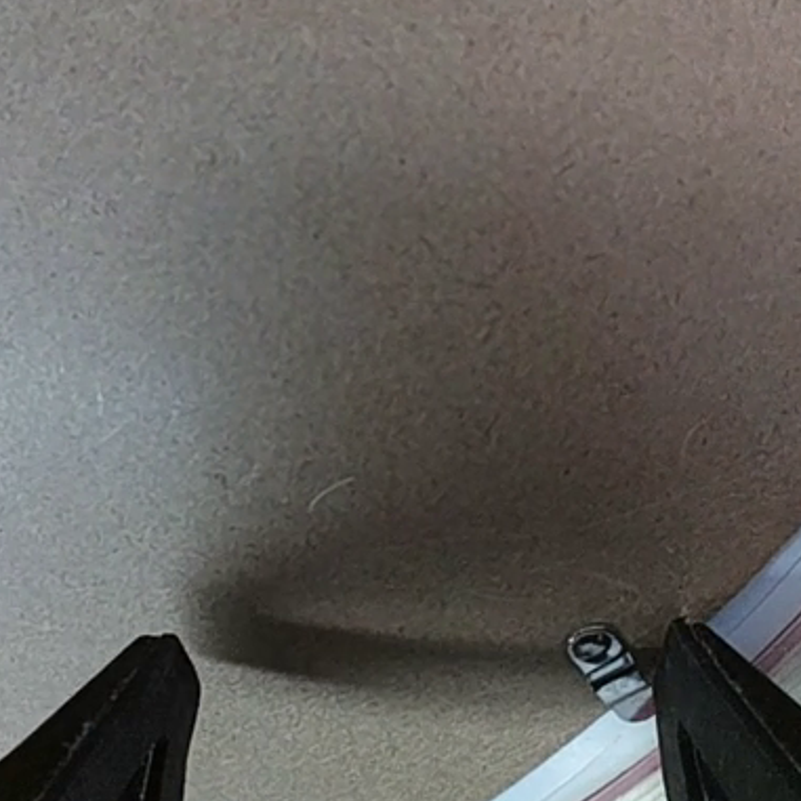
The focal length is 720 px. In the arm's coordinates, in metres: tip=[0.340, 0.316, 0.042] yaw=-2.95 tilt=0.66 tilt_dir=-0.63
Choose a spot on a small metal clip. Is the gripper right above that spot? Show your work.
Small metal clip: at (598, 648)
Where the gripper would land: (446, 652)
Error right in the picture ≈ 0.021 m
Error up in the picture ≈ -0.001 m
Picture right, in the arm's axes = (cos(yaw), sin(yaw)) = (cos(-2.95), sin(-2.95)) = (-0.982, -0.190)
Picture up, in the arm's axes = (-sin(yaw), cos(yaw)) = (0.190, -0.982)
Move = error right × picture right + error up × picture up = 0.021 × (-0.982, -0.190) + (-0.001) × (0.190, -0.982) = (-0.021, -0.003) m
New position = tip + move = (0.340, 0.316) + (-0.021, -0.003) = (0.319, 0.313) m
Distance to move = √((-0.021)² + (-0.003)²) = 0.021 m
Lined up (within 0.02 m)? 0.021 ≥ 0.02, so no
